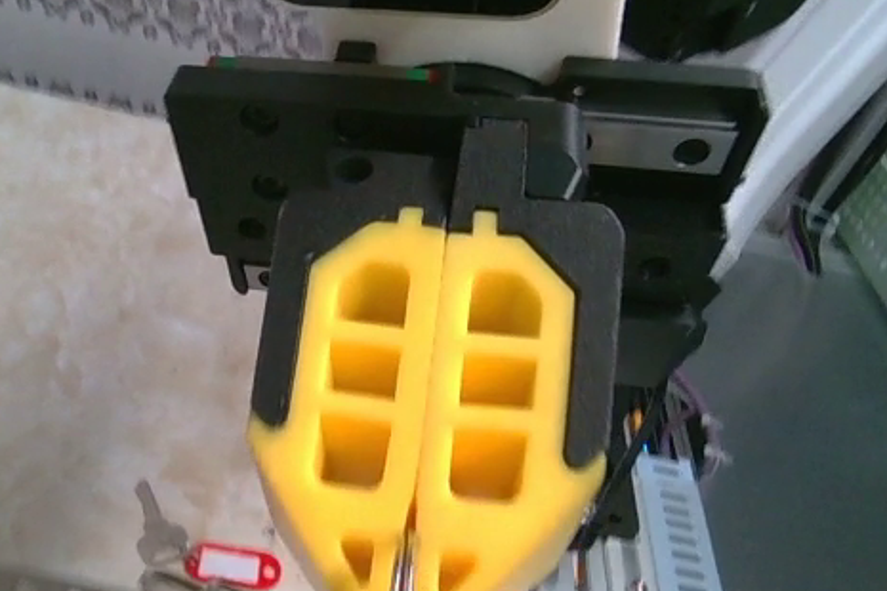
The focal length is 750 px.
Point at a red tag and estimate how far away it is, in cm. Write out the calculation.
Location: (248, 569)
Opposite edges: (185, 558), (281, 573)
Size in pixels = √((281 − 185)² + (573 − 558)²) = 97 px
Actual size ≈ 4.9 cm
Depth = focal length × actual size / size in pixels = 750 × 4.9 / 97 = 37.9 cm
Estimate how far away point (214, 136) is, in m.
0.131
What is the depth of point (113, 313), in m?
0.491
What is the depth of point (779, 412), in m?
0.539
